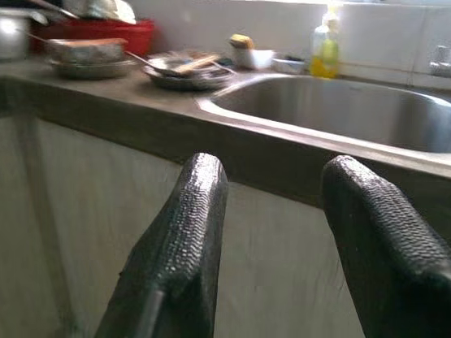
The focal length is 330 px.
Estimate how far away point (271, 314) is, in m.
0.57
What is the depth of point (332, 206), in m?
0.10
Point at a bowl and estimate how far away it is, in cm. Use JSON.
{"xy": [100, 51], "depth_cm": 73.7}
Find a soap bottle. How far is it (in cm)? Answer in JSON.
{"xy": [325, 49], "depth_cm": 86.4}
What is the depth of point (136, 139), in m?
0.57
